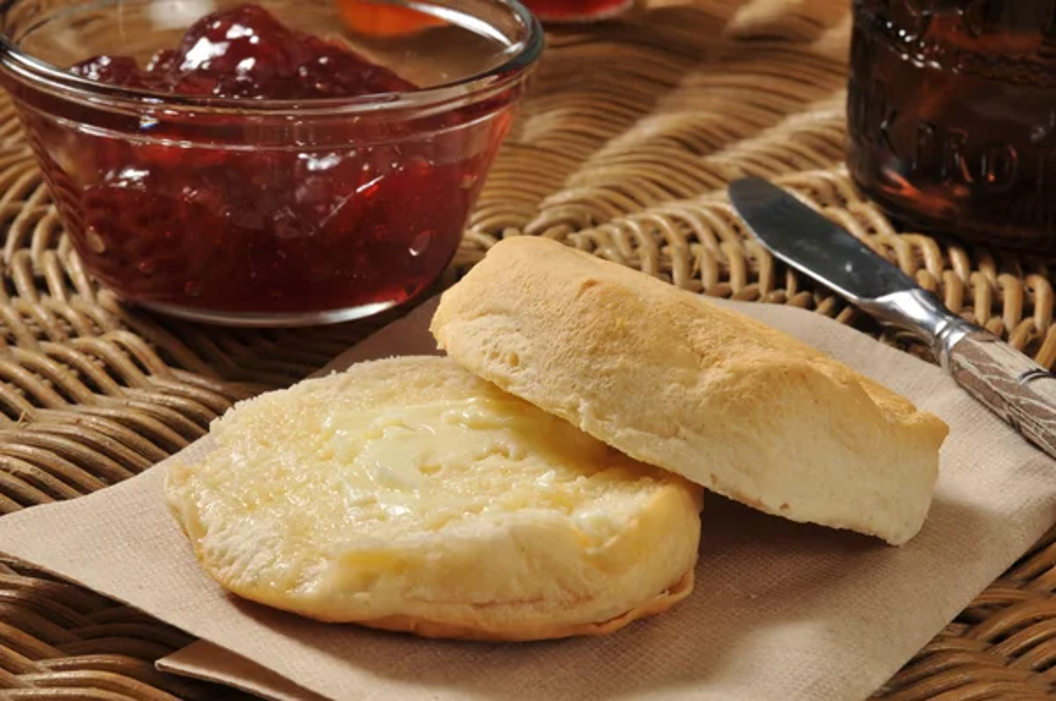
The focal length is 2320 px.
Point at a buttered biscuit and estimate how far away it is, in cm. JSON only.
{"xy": [435, 511], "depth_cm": 31.1}
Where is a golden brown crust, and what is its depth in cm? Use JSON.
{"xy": [692, 388], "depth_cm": 31.5}
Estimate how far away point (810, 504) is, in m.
0.319
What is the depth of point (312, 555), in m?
0.308
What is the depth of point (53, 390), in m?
0.382
